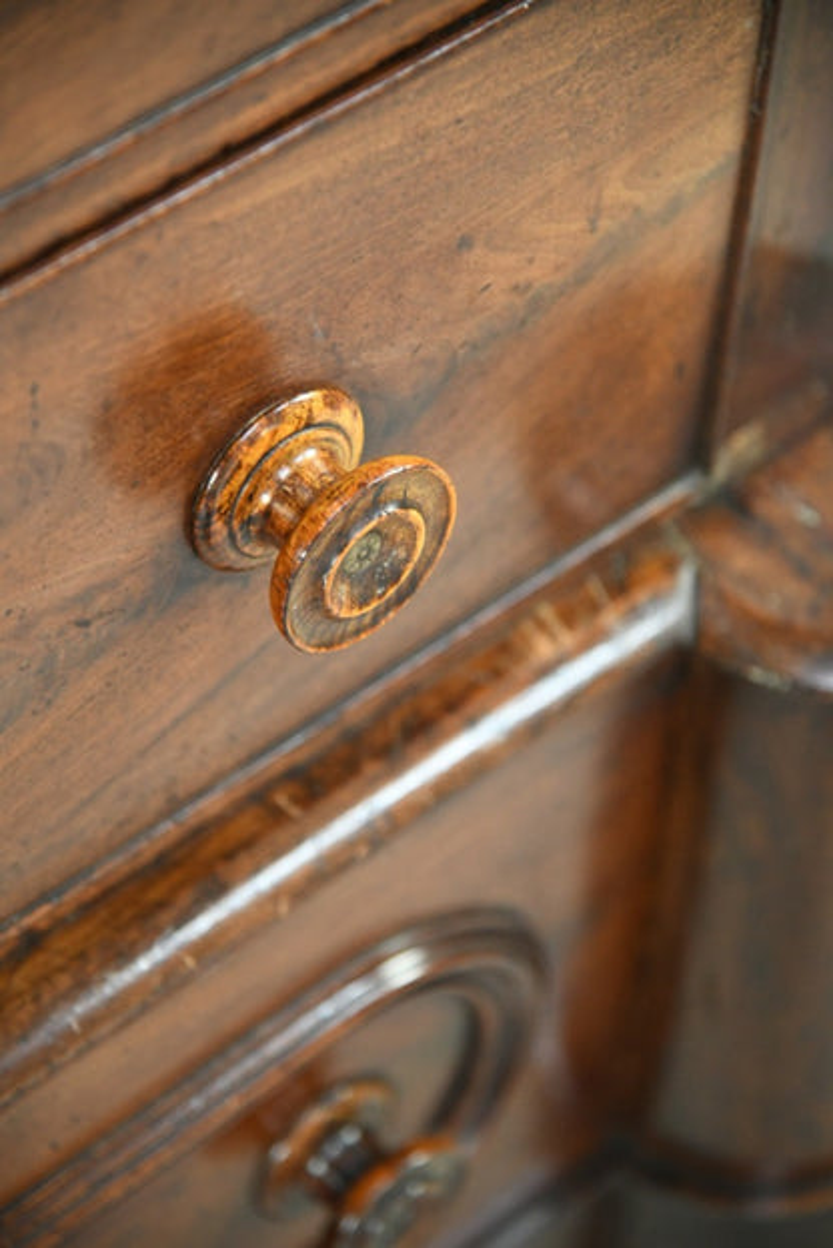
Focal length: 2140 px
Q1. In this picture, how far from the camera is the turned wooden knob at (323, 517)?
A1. I'd estimate 390 millimeters.

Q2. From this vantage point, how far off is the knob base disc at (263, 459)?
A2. I'd say 418 millimeters.

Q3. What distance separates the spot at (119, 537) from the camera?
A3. Looks like 409 millimeters.

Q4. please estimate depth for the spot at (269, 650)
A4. It's roughly 464 millimeters from the lens.

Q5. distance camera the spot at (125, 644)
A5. Roughly 428 millimeters from the viewpoint.

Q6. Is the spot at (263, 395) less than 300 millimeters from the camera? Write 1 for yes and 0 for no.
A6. 0

